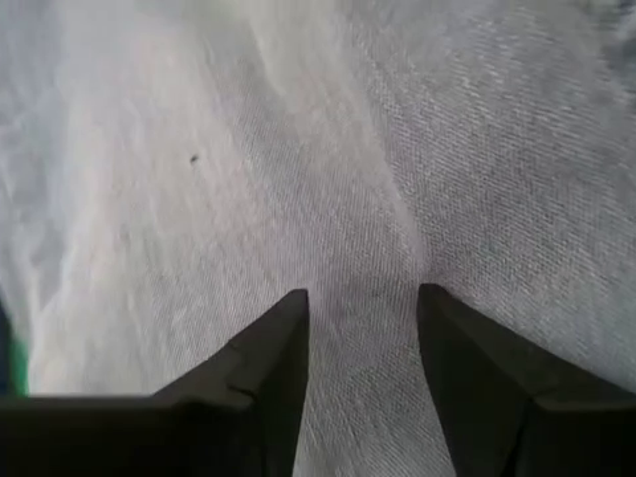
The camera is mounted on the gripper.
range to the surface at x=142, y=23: 17.2 cm
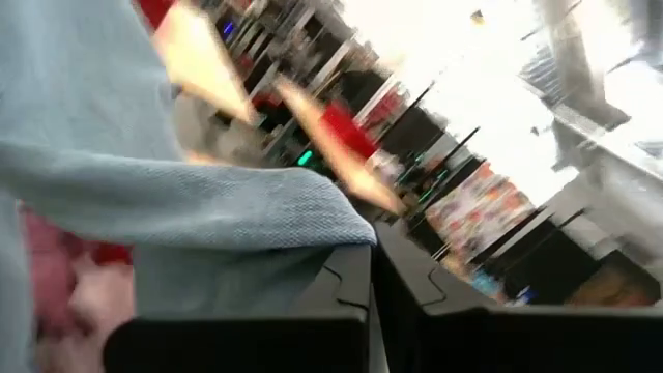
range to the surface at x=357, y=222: 9.8 cm
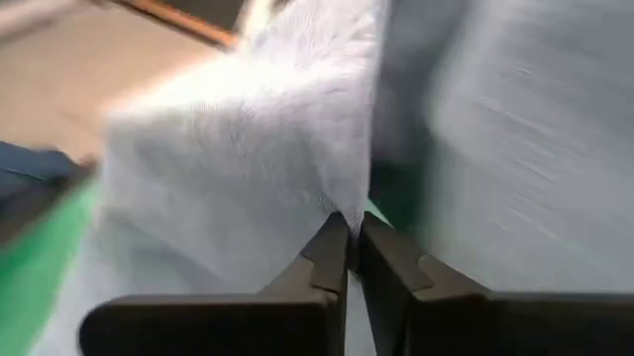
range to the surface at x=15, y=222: 20.6 cm
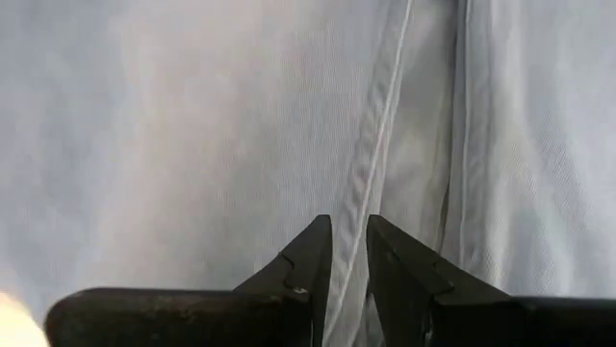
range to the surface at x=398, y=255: 7.4 cm
